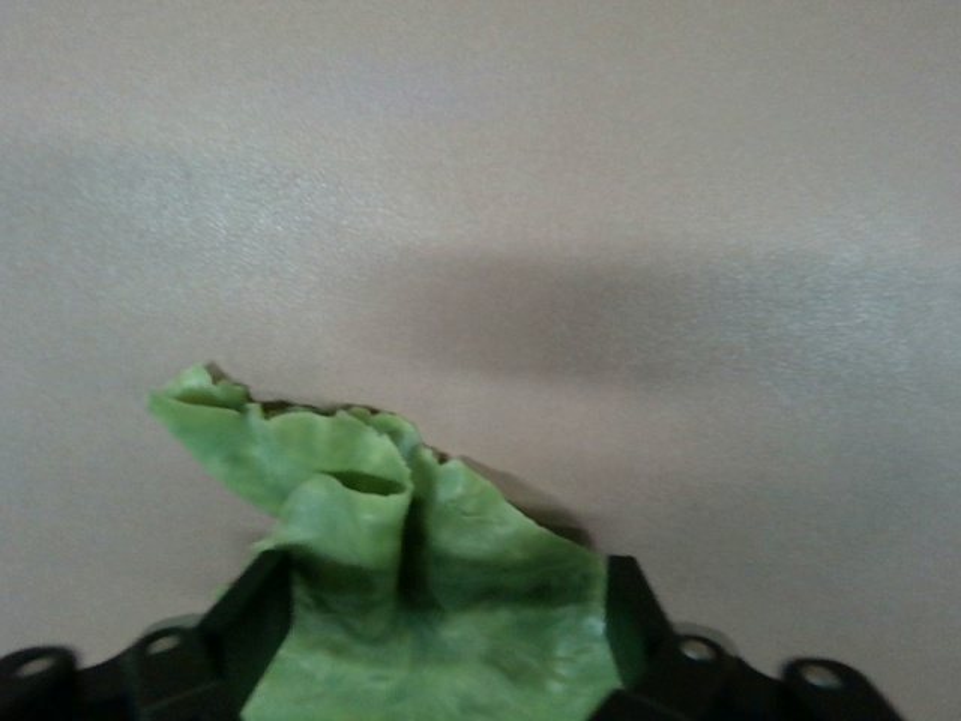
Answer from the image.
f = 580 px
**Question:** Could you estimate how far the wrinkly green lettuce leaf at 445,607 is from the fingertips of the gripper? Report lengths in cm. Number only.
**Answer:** 1.4

